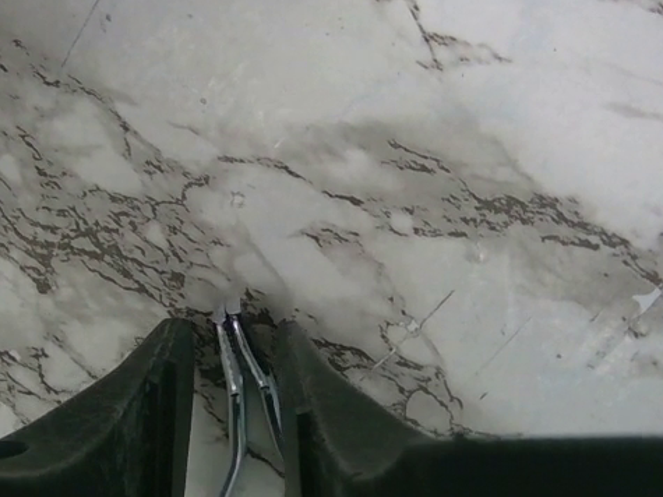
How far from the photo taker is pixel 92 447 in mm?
69

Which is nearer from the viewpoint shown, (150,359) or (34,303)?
(150,359)

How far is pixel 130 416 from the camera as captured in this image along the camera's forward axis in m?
0.08

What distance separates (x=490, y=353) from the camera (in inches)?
6.03

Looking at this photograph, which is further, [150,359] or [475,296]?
[475,296]

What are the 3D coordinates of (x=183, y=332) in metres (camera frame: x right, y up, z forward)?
(-0.034, -0.019, 0.135)

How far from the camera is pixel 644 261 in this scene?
15.0 centimetres

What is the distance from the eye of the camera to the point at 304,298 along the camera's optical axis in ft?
0.49

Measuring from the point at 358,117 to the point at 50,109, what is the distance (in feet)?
0.25

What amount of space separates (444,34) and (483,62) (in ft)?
0.04

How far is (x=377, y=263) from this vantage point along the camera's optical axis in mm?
150

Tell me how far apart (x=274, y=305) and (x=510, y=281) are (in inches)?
2.24

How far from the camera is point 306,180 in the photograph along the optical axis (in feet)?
0.48

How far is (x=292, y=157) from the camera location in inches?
5.73

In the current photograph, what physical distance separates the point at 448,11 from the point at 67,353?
0.414 feet

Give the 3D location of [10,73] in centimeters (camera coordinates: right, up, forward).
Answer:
(-8.0, 4.4, 14.2)

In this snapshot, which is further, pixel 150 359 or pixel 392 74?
pixel 392 74

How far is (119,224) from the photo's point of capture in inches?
5.81

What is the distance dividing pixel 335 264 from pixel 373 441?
0.08m

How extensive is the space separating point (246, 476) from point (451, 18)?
12.4cm

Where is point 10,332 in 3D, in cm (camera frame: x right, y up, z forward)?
(-8.6, -2.3, 15.2)
